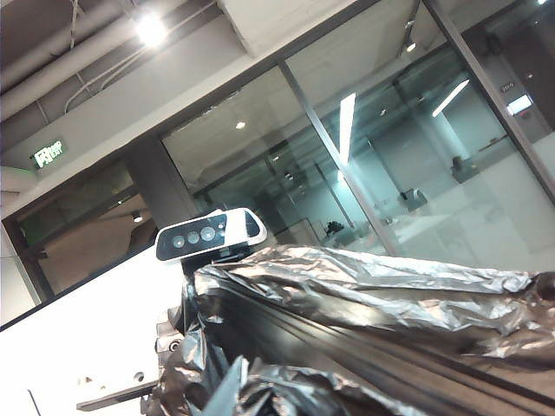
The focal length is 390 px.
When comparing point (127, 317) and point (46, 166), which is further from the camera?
point (46, 166)

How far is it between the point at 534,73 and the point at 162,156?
2.691m

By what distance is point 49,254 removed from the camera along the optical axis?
3077 mm

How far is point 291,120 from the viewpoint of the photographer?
10.122ft

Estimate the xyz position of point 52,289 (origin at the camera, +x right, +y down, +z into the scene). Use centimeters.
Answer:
(-175.1, 63.3, 301.9)

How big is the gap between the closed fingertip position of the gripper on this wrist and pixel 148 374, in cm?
14.9

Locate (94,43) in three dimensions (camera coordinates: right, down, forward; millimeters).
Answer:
(-1242, -1081, 2626)

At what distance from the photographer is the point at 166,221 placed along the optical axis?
2820 mm

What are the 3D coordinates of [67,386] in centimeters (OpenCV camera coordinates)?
(-62.3, 51.9, 114.4)

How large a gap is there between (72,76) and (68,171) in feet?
2.217

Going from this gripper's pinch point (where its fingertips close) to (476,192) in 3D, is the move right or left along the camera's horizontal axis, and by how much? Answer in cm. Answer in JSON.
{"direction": "right", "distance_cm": 135.5}

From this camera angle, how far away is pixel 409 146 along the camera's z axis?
2.988 metres

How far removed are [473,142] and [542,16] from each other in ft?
3.291

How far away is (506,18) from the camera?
2814mm

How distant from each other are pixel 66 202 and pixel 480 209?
3046mm

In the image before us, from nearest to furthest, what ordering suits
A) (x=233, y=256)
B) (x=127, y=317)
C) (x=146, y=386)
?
1. (x=146, y=386)
2. (x=233, y=256)
3. (x=127, y=317)

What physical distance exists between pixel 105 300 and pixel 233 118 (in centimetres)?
217.2

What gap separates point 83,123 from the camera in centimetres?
282.2

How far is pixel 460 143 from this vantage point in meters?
2.931

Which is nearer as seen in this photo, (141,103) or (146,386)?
(146,386)

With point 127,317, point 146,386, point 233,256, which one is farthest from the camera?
point 127,317

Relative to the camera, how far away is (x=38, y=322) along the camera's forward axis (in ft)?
3.847

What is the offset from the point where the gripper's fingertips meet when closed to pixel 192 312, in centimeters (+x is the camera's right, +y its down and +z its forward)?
(-2.9, 0.8, 7.2)

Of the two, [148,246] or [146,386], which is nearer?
[146,386]

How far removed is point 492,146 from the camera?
281.6 centimetres

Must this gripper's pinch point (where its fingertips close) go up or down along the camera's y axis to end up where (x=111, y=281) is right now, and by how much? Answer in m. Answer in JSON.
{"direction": "down", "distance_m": 0.179}

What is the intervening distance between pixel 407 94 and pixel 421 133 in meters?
0.320
